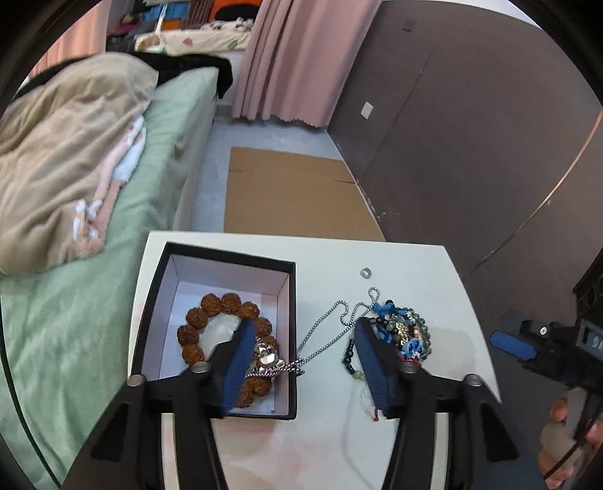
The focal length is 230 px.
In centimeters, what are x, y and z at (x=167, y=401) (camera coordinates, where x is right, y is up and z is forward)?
(-4.8, -4.9, 6.0)

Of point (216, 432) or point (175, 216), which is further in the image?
point (175, 216)

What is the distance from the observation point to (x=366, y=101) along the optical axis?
3.486 ft

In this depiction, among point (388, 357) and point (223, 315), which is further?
point (223, 315)

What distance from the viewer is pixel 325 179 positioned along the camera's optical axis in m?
1.15

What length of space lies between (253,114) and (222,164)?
540 millimetres

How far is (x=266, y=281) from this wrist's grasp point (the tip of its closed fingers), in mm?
74

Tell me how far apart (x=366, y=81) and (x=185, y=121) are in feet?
3.79

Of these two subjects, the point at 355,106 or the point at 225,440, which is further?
the point at 355,106

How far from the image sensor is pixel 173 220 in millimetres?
430

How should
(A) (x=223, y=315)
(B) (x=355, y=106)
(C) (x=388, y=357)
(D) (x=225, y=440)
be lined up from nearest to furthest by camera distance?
1. (C) (x=388, y=357)
2. (D) (x=225, y=440)
3. (A) (x=223, y=315)
4. (B) (x=355, y=106)

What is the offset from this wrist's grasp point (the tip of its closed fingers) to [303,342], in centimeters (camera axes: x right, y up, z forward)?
(0.0, -4.0, 7.5)

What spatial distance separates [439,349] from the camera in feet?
0.78

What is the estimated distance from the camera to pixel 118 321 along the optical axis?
166mm

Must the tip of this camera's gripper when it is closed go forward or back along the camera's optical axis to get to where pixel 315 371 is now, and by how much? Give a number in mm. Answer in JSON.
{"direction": "forward", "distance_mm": 62}

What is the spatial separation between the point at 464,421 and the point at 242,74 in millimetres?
1550

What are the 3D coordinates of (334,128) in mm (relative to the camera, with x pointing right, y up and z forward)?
(220, 947, 1440)

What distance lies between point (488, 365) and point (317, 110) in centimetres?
161.5

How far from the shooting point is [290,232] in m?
0.88

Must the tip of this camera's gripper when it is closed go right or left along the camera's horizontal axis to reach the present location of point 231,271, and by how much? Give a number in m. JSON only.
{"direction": "left", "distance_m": 0.059}

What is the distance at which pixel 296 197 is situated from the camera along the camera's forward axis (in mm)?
1008

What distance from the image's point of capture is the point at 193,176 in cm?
60.9

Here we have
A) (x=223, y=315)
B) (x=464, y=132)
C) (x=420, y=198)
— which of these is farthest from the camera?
(x=420, y=198)

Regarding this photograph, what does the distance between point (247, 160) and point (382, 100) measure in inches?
30.51

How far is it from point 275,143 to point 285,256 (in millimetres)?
1219

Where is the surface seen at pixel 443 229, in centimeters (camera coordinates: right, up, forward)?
(49.0, 11.4, 70.0)

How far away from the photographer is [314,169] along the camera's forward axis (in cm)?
118.4
